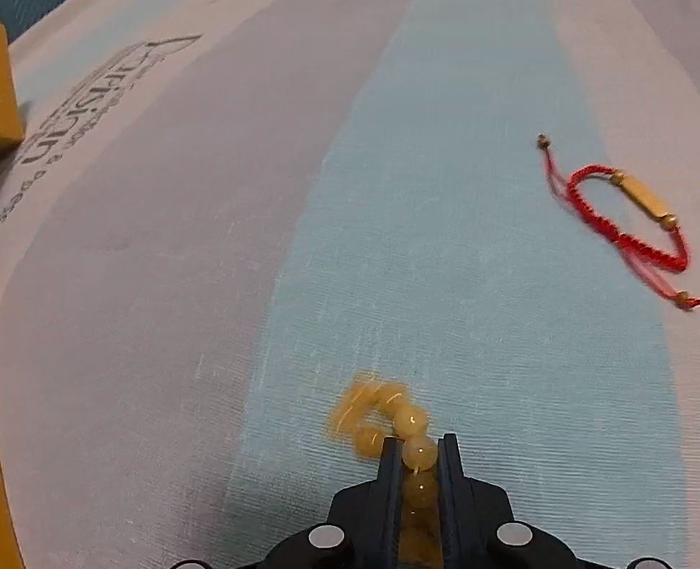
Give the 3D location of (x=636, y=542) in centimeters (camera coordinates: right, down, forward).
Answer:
(8.5, 7.6, 9.6)

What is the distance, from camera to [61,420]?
0.14 metres

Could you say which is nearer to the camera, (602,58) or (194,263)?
(194,263)

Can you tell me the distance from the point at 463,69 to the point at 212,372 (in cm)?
25.1

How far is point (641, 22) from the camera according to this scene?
40.2 cm

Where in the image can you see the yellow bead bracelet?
(403,426)

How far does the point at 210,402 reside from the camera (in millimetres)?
137

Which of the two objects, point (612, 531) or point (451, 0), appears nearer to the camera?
point (612, 531)

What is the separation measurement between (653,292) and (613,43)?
340 mm

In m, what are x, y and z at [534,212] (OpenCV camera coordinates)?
(0.079, -0.033, 0.180)

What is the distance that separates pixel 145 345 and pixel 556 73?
12.33 inches

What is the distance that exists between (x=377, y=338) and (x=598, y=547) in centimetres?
9.8

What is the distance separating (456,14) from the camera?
1.164 feet

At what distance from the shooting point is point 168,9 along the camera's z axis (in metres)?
0.45

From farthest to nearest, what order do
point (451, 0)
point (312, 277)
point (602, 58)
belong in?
1. point (451, 0)
2. point (602, 58)
3. point (312, 277)

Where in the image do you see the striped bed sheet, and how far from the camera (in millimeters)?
[205,307], 159 millimeters

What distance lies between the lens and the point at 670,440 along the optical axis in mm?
113

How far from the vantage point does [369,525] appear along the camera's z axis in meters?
0.08

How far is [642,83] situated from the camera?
283mm
